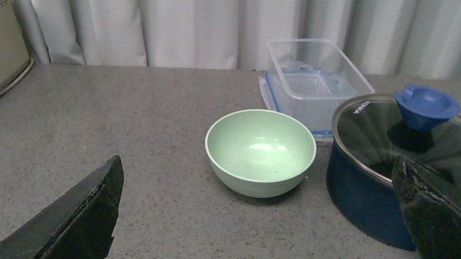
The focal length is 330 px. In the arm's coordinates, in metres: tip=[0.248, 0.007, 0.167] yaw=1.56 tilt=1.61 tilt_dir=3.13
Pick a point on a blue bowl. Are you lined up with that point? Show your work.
Blue bowl: at (426, 107)
Where the gripper would land, going straight down: below the image
Gap right in the image ≈ 0.195 m
Gap up in the image ≈ 0.207 m
Image right, in the arm's axes = (cos(yaw), sin(yaw)) = (cos(1.56), sin(1.56)) = (0.011, 1.000)
Image up, in the arm's axes = (-sin(yaw), cos(yaw)) = (-1.000, 0.011)
Move = gap right × image right + gap up × image up = 0.195 × (0.011, 1.000) + 0.207 × (-1.000, 0.011) = (-0.205, 0.197) m
Goal = tip + move = (0.248, 0.007) + (-0.205, 0.197) = (0.043, 0.204) m
Distance to move = √((-0.205)² + 0.197²) = 0.284 m
Lined up (within 0.02 m)? 0.284 ≥ 0.02, so no
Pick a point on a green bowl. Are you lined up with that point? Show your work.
Green bowl: at (261, 150)
Where the gripper would land, going straight down: below the image
Gap right in the image ≈ 0.038 m
Gap up in the image ≈ 0.285 m
Image right, in the arm's axes = (cos(yaw), sin(yaw)) = (cos(1.56), sin(1.56)) = (0.011, 1.000)
Image up, in the arm's axes = (-sin(yaw), cos(yaw)) = (-1.000, 0.011)
Move = gap right × image right + gap up × image up = 0.038 × (0.011, 1.000) + 0.285 × (-1.000, 0.011) = (-0.285, 0.041) m
Goal = tip + move = (0.248, 0.007) + (-0.285, 0.041) = (-0.037, 0.048) m
Distance to move = √((-0.285)² + 0.041²) = 0.288 m
Lined up (within 0.02 m)? 0.288 ≥ 0.02, so no
